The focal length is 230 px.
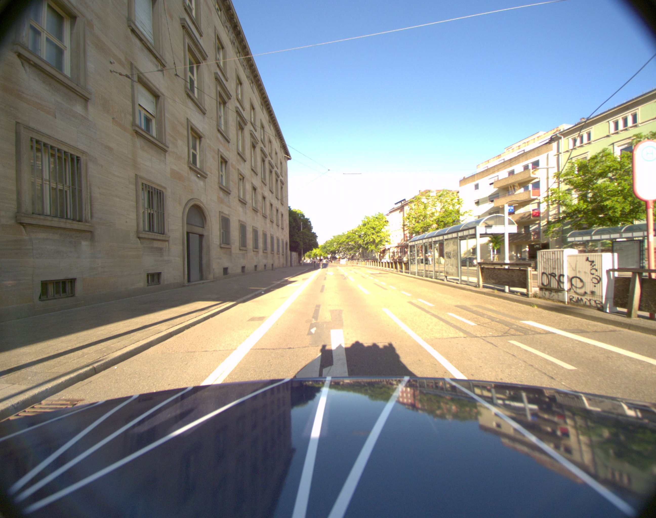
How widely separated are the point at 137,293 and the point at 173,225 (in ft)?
12.0

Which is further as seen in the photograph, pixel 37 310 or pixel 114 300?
pixel 114 300

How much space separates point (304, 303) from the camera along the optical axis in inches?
340

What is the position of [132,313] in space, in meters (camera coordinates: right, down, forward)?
(-5.87, 1.55, 6.87)

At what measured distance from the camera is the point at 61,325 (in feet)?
18.2

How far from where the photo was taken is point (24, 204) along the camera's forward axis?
18.3ft

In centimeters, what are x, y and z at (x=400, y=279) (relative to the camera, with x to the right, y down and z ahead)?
(500, 125, 1620)

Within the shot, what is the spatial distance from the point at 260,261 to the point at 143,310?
16936mm

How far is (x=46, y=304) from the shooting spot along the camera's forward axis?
6.19m

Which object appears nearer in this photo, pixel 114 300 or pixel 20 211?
pixel 20 211

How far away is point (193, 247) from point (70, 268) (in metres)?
6.31

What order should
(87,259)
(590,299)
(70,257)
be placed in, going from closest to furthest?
(590,299), (70,257), (87,259)

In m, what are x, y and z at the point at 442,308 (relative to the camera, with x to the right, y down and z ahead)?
(3.53, 1.46, 7.20)

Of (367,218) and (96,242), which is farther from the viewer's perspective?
(367,218)

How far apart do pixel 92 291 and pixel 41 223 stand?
7.69ft

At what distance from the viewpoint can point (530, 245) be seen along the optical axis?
34.3 m

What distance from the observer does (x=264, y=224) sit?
26.1 meters

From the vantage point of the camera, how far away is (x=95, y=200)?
24.1ft

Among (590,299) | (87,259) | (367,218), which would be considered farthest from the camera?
(367,218)

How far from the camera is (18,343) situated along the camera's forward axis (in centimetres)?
448

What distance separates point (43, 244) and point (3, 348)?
3.08 meters

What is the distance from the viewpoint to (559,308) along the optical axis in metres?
6.20

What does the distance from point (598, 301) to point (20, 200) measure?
1382 cm
